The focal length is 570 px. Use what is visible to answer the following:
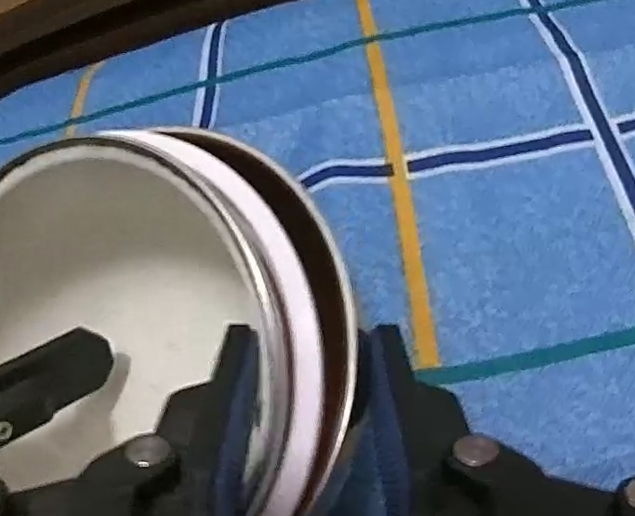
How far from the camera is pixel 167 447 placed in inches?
3.12

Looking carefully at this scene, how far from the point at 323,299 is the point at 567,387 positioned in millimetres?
87

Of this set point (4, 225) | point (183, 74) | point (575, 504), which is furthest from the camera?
point (183, 74)

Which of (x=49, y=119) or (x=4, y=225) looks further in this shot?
(x=49, y=119)

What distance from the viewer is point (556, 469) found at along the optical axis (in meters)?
0.138

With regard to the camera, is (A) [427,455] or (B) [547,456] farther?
(B) [547,456]

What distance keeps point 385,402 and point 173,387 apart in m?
0.074

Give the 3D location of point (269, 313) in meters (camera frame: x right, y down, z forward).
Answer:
(-0.009, 0.010, 0.102)

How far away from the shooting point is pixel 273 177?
0.120m

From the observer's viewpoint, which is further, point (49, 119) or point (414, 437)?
point (49, 119)

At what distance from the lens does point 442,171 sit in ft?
0.649

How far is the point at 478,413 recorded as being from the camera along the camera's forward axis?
15.3 cm

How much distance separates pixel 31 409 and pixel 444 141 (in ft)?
0.535

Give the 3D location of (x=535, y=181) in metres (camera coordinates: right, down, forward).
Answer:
(0.075, -0.025, 0.186)

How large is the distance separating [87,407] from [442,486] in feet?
0.378

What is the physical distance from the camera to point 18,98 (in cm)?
31.0

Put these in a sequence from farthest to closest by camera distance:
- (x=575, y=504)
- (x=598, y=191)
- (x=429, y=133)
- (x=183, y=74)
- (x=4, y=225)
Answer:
1. (x=183, y=74)
2. (x=429, y=133)
3. (x=598, y=191)
4. (x=4, y=225)
5. (x=575, y=504)

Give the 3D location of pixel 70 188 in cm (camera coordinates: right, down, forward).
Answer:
(-6.4, -1.7, 13.6)

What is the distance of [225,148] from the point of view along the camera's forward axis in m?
0.127

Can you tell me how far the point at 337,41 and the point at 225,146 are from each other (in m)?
0.147

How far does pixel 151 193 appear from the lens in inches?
5.14

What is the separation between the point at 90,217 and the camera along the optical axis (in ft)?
0.466

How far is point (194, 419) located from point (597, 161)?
16.2 cm
